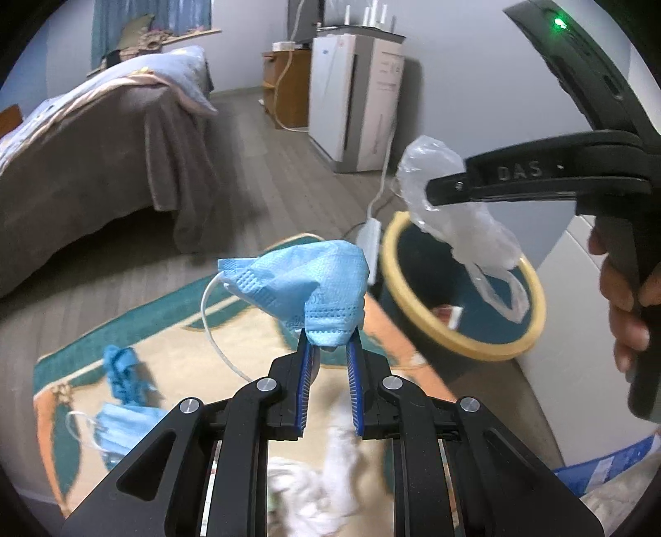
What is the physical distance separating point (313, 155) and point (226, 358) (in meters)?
1.033

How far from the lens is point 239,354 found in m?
0.235

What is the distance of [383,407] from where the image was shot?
6.8 centimetres

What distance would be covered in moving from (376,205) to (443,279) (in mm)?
447

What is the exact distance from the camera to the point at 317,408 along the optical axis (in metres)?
0.207

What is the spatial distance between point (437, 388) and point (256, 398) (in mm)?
214

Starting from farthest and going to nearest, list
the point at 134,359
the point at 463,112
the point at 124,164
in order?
the point at 463,112 → the point at 124,164 → the point at 134,359

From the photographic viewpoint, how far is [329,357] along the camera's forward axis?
0.237 meters

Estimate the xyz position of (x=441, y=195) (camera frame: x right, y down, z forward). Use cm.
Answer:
(6.9, -4.8, 14.4)

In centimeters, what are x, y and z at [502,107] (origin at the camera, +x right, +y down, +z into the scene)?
(46.9, -45.4, 46.6)

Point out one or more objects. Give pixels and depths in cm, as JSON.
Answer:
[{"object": "blue mask", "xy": [304, 285], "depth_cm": 11.0}, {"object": "rug", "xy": [194, 322], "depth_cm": 24.5}]

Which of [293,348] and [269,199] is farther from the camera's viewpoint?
[269,199]

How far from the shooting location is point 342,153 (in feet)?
2.940

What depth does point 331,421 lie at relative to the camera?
20.0cm

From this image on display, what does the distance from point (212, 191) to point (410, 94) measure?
2.646ft

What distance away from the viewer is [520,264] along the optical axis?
1.065 feet

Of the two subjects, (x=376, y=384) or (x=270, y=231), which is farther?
(x=270, y=231)

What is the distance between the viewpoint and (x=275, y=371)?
86 mm
